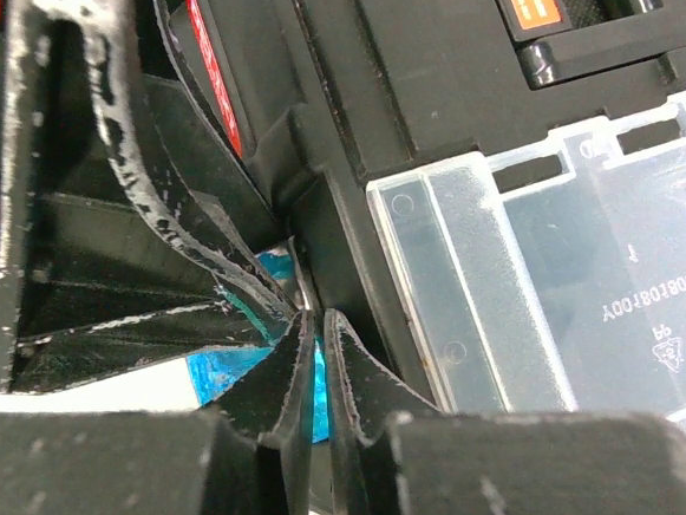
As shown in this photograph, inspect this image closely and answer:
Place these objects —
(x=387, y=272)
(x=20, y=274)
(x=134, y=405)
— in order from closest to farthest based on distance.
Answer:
(x=20, y=274), (x=387, y=272), (x=134, y=405)

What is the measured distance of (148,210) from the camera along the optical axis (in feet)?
0.270

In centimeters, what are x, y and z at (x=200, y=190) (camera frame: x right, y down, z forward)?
(-4.1, -1.9, 14.6)

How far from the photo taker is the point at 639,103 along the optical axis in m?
0.164

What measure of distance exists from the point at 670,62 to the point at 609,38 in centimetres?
2.1

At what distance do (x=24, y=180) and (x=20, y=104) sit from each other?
0.013m

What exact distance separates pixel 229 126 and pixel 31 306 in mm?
123

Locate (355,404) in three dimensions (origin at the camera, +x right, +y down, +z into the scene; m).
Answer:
(0.002, 0.023, 0.080)

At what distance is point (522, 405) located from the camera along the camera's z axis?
0.455 ft

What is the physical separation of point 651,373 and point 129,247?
0.472 feet

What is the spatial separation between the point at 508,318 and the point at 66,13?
124 millimetres

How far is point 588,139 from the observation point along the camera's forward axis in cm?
15.8

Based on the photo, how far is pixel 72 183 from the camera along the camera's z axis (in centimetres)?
8.3

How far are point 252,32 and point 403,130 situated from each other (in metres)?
0.060

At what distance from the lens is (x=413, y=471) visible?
0.103ft

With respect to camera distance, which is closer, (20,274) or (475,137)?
(20,274)

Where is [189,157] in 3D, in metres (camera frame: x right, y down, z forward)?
(-0.042, -0.027, 0.137)

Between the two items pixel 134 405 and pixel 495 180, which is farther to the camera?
pixel 134 405

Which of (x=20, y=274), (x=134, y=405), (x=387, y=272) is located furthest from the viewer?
(x=134, y=405)

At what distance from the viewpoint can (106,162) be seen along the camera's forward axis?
0.081m

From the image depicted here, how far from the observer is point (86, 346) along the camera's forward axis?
120mm

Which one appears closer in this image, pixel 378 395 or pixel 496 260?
pixel 378 395

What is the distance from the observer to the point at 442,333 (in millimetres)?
139
